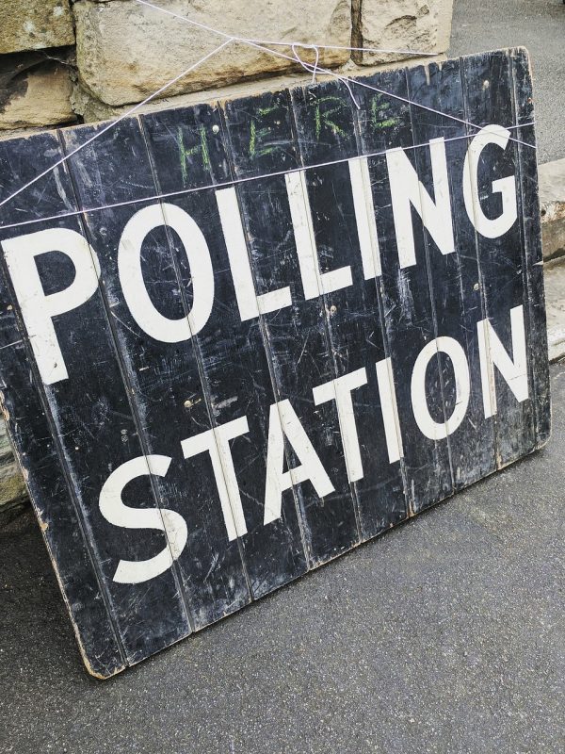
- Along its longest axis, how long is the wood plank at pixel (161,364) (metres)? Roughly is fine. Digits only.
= 0.6
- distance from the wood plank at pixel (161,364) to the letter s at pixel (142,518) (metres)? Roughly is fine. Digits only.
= 0.2
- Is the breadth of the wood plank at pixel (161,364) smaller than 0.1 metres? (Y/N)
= Y
